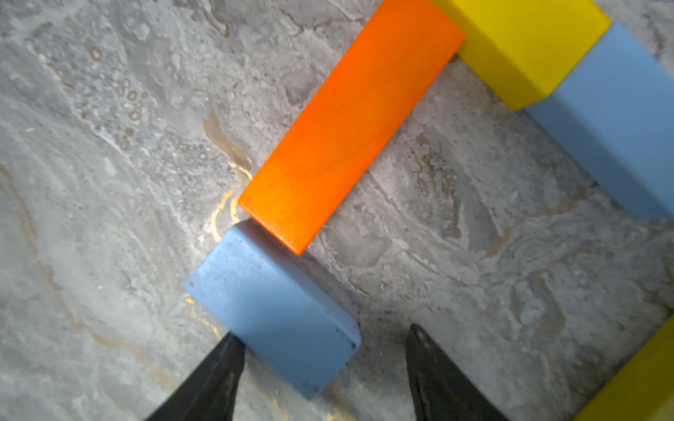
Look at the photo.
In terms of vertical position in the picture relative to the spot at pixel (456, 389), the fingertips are further up.
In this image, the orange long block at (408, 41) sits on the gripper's right.
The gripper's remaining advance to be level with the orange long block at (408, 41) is 3.0cm.
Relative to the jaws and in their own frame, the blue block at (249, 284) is 2.8cm left, 2.9cm up and 0.1cm back.
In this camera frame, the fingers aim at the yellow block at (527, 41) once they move up.
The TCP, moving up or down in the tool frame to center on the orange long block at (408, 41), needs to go 9.9cm up.
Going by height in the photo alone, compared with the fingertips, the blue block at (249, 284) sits higher.
